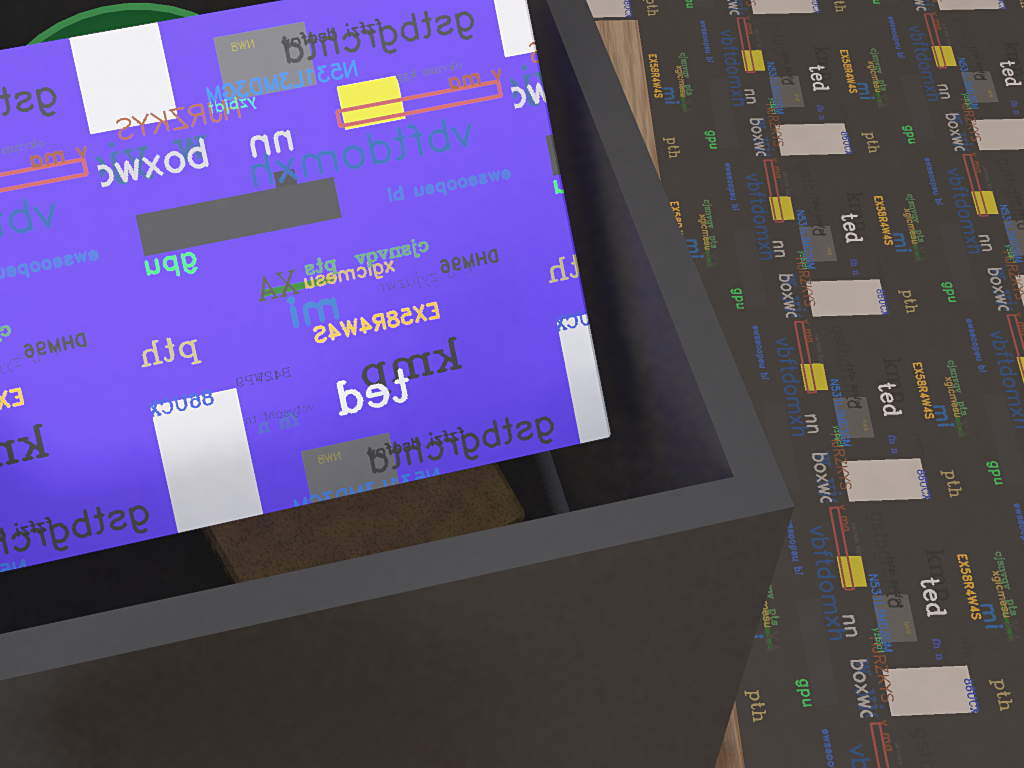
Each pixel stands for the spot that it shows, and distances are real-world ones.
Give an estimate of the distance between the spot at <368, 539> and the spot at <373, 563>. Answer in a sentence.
The distance of the spot at <368, 539> from the spot at <373, 563> is about 21.1 centimetres.
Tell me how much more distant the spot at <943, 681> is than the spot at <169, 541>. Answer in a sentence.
Taking the spot at <169, 541> as the reference, the spot at <943, 681> is farther away by 101.2 centimetres.
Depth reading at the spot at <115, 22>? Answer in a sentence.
The estimated depth of the spot at <115, 22> from the camera is 63.6 centimetres.
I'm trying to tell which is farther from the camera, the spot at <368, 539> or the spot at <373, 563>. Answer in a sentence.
Of the spot at <368, 539> and the spot at <373, 563>, the more distant from the viewpoint is the spot at <368, 539>.
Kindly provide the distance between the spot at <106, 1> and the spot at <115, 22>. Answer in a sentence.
The 3D distance between the spot at <106, 1> and the spot at <115, 22> comes to 12.9 centimetres.
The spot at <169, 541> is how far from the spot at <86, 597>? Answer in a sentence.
The direct distance between the spot at <86, 597> and the spot at <169, 541> works out to 4.0 centimetres.
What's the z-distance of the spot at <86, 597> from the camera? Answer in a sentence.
From where the picture was taken, the spot at <86, 597> is about 70.9 centimetres away.
